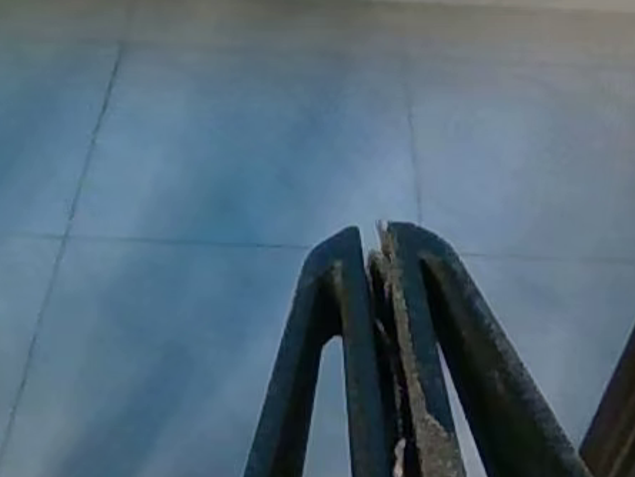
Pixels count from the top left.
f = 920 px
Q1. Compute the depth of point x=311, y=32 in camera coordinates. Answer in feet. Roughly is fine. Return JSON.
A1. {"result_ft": 6}

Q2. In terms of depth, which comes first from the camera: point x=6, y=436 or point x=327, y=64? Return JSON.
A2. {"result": "point x=6, y=436"}

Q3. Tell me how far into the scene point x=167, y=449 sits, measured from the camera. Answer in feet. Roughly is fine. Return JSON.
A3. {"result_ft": 4}

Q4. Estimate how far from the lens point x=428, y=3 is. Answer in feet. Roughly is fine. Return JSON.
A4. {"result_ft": 7}

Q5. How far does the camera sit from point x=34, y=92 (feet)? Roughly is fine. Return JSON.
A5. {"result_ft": 6}

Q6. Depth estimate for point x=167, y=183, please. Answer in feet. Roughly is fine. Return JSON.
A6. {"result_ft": 5}

